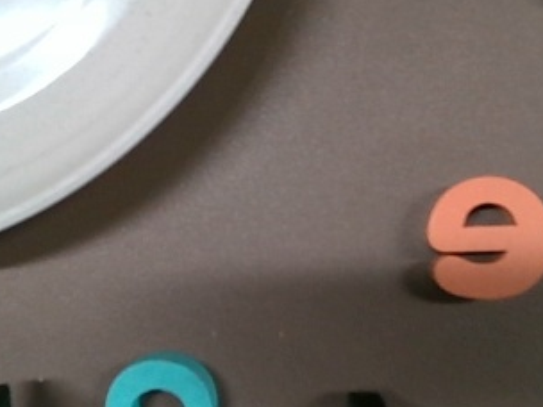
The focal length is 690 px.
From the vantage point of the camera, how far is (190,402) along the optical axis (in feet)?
0.49

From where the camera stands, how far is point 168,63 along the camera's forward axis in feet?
0.45

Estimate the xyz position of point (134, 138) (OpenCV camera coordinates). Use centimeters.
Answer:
(-2.6, -1.2, 13.0)

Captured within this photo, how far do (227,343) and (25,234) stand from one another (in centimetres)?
5.4

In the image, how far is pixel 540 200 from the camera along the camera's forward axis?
146 mm

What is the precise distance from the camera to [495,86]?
0.508 feet

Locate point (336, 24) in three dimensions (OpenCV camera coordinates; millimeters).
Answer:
(15, -41, 157)

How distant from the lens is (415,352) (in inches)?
6.11

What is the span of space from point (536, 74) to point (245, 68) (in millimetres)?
65

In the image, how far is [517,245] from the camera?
0.15m

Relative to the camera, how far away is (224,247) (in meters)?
0.16

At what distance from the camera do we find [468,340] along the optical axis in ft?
0.51

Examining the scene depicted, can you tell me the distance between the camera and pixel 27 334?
0.16 meters

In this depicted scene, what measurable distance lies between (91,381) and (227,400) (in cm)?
3.2

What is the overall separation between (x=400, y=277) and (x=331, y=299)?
1.6cm

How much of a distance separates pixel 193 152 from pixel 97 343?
4.9 cm

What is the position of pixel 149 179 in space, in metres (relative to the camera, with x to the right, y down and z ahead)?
(-0.028, -0.006, 0.159)
